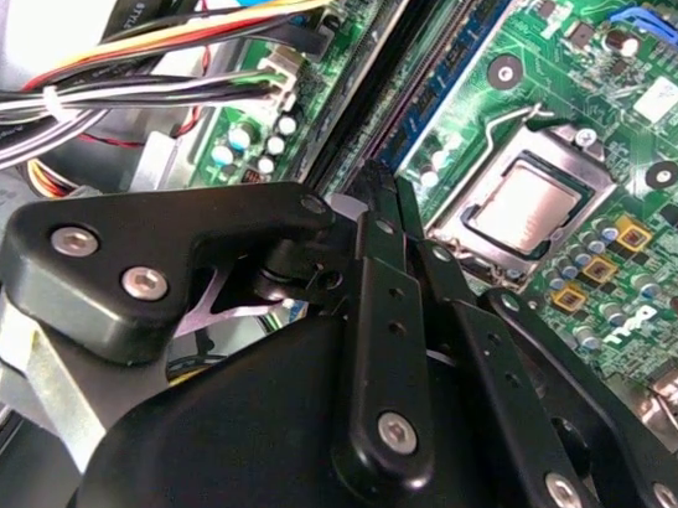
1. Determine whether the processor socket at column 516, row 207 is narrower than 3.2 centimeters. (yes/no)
No.
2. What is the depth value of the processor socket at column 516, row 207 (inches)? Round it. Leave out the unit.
7
